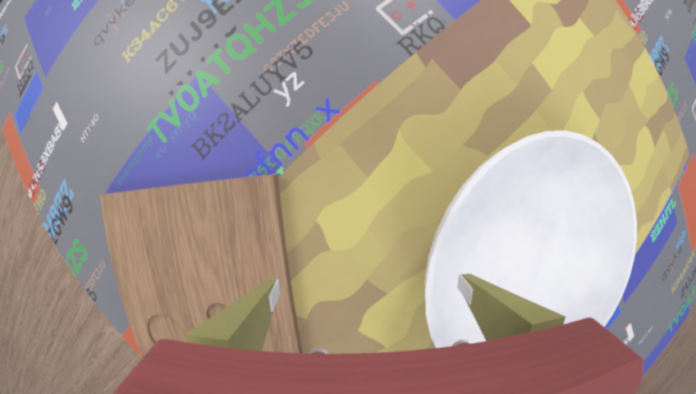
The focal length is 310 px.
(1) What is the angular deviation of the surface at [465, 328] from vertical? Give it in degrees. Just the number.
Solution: 42
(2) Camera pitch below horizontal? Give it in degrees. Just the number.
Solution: 83
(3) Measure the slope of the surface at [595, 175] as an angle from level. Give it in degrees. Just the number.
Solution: 66
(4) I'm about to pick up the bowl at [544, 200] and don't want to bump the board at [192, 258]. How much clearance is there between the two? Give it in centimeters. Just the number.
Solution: 9
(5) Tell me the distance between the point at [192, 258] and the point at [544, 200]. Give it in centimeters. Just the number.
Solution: 25
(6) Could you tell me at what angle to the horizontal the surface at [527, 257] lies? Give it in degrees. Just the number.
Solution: 0
